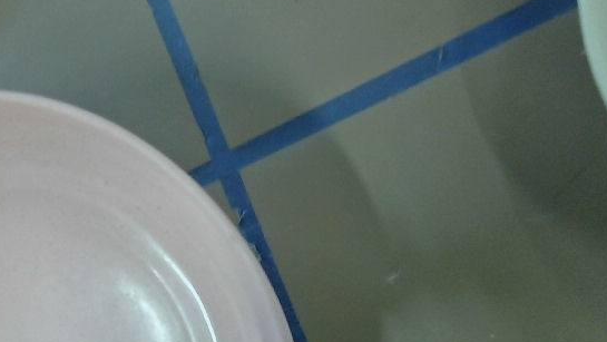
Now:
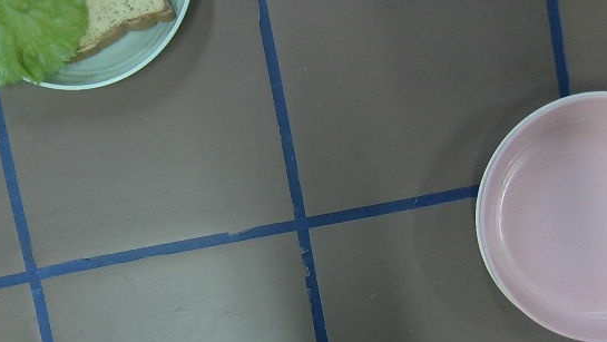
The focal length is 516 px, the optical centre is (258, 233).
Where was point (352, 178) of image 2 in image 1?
[295, 51]
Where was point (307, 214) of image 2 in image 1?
[229, 144]
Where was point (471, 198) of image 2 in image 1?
[570, 14]
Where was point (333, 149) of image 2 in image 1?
[246, 6]
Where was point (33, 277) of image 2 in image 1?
out of view
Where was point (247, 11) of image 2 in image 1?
out of view
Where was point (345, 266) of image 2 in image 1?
[323, 228]
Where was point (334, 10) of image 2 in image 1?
out of view
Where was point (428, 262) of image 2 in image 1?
[497, 182]
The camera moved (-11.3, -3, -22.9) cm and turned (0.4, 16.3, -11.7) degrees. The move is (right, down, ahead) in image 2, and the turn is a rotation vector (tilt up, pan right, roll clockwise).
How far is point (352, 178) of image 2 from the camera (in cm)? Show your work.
In image 1: (295, 51)
Lens distortion: small
With the camera's turn undone = (295, 51) rotated by (-0.4, -16.3, 11.7) degrees = (184, 49)
Disparity in x = 184 - 352 = -168 px
Pixels from centre = 184 - 258 = -74 px
Depth = (focal length × move right - pixels from centre × move ahead) / disparity = (516 × (-11.3) - (-74) × (-22.9)) / (-168) = (-5830.8 - 1694.6) / (-168) = -7525.4 / (-168) = 44.8 cm
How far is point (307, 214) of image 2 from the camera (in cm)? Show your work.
In image 1: (229, 144)
Lens distortion: small
With the camera's turn undone = (229, 144) rotated by (-0.4, -16.3, 11.7) degrees = (96, 123)
Disparity in x = 96 - 307 = -211 px
Pixels from centre = 96 - 258 = -162 px
Depth = (focal length × move right - pixels from centre × move ahead) / disparity = (516 × (-11.3) - (-162) × (-22.9)) / (-211) = (-5830.8 - 3709.8) / (-211) = -9540.6 / (-211) = 45.2 cm
